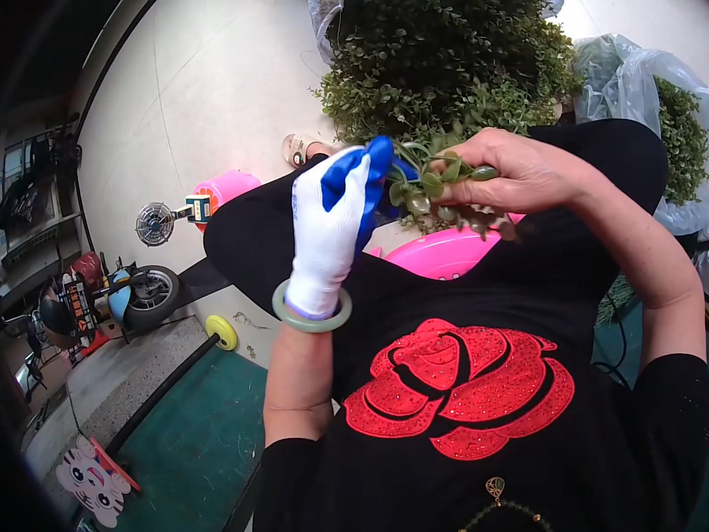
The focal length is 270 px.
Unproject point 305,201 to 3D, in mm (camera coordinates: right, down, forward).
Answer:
(-36, -46, 191)

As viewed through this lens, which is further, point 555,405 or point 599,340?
point 599,340

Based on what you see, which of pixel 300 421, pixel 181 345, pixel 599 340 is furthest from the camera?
pixel 181 345

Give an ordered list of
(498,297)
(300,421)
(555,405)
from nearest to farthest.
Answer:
(555,405)
(300,421)
(498,297)

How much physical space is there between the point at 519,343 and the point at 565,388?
62mm

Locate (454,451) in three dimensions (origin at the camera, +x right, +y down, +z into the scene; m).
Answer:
(0.067, 0.137, 0.155)

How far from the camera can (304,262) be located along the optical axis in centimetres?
20.8

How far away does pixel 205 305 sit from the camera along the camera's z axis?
3.943 feet

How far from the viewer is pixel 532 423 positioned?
0.14 m

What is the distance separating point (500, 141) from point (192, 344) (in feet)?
4.85

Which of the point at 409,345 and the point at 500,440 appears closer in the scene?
the point at 500,440

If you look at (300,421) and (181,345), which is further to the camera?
(181,345)

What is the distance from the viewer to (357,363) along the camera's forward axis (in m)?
0.34

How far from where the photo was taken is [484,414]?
0.544 ft

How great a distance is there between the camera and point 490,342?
20.9 cm

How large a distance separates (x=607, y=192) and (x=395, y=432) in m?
0.24

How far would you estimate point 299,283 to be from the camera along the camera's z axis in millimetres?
221

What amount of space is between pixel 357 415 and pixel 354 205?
16.4 centimetres

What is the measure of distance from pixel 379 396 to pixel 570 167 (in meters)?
0.23

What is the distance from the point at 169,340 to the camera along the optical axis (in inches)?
42.53

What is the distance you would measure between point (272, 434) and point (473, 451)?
207 mm

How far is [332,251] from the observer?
7.56 inches

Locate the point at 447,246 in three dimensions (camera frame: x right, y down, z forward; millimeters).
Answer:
(156, -33, 437)
